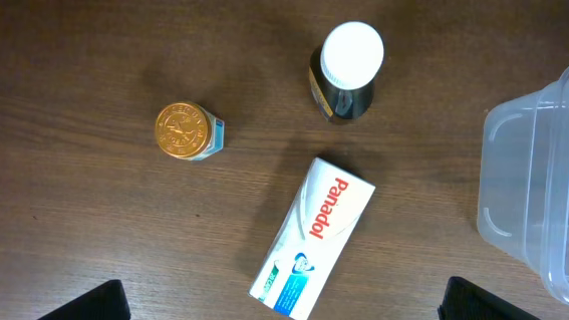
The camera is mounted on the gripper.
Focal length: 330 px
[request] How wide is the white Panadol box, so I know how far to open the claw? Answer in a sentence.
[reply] The breadth of the white Panadol box is about 4.9 cm.
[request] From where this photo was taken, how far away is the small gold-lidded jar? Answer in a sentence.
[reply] Along the camera's viewing axis, the small gold-lidded jar is 22.7 cm out.
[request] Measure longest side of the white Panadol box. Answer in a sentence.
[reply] The estimated length of the white Panadol box is 12.0 cm.
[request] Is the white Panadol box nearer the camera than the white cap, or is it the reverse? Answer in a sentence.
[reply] Of the white Panadol box and the white cap, the shallower in depth is the white cap.
